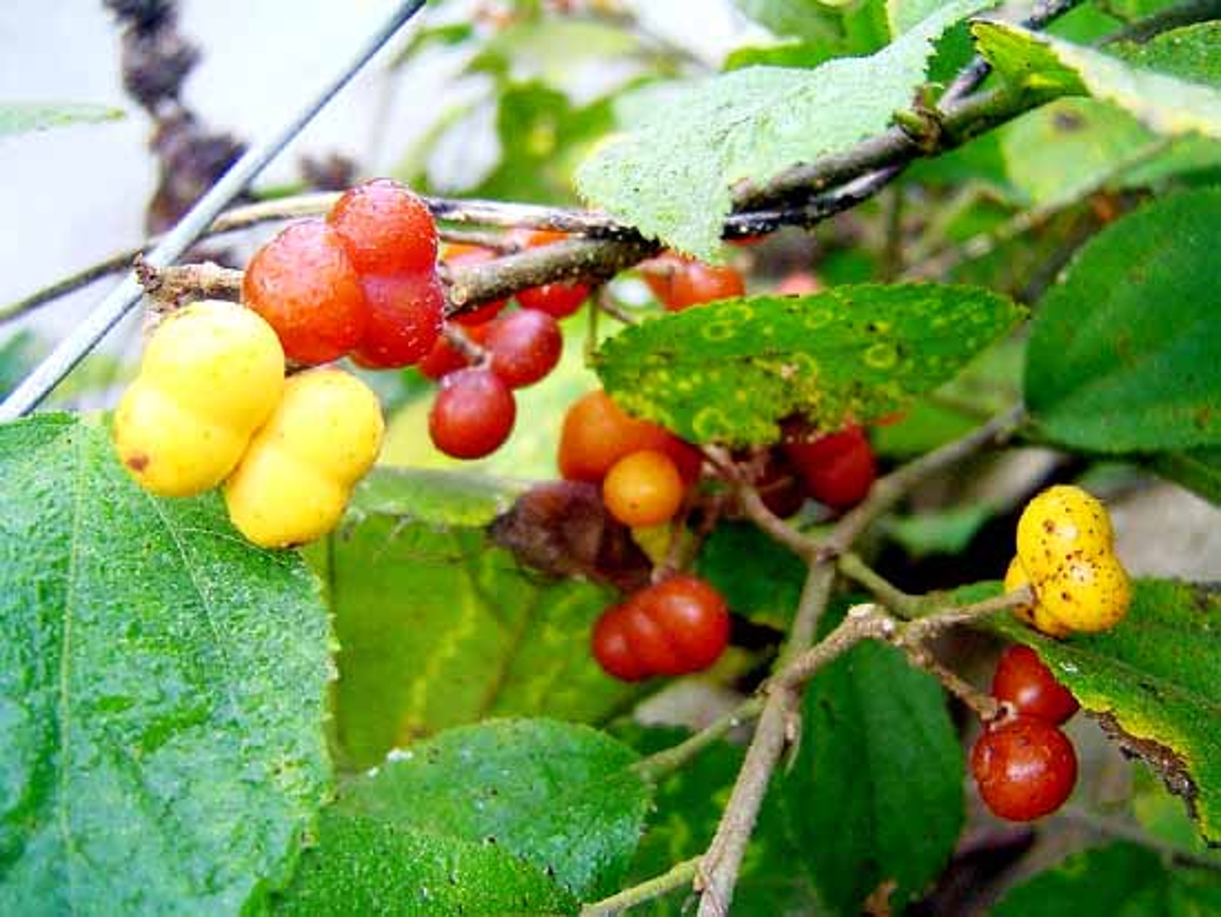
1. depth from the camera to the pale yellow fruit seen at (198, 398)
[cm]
Its depth is about 11.7 centimeters.
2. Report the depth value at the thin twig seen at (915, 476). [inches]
About 6.8 inches from the camera.
